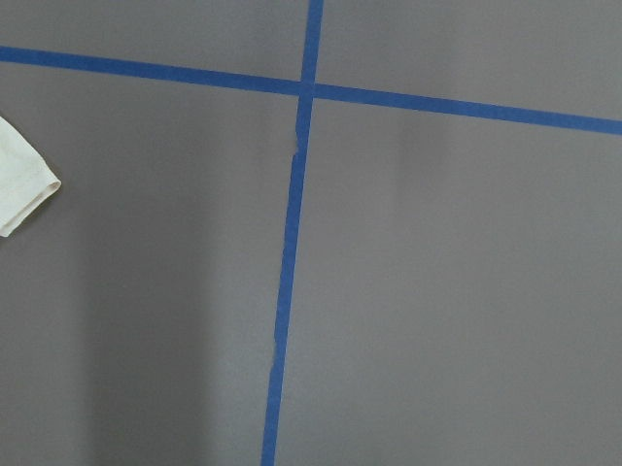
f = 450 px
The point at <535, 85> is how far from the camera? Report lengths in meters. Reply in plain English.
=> The point at <535, 85> lies at roughly 0.324 meters from the camera.
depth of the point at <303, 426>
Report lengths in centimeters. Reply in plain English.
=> The point at <303, 426> sits 34.0 centimeters from the camera.
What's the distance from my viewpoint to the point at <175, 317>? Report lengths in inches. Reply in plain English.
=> Along the camera's viewing axis, the point at <175, 317> is 12.8 inches out.
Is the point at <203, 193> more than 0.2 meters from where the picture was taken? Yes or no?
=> Yes.
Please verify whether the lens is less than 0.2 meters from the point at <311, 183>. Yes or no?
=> No.
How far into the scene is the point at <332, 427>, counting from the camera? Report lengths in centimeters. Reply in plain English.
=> Looking through the camera, the point at <332, 427> is about 34.2 centimeters away.
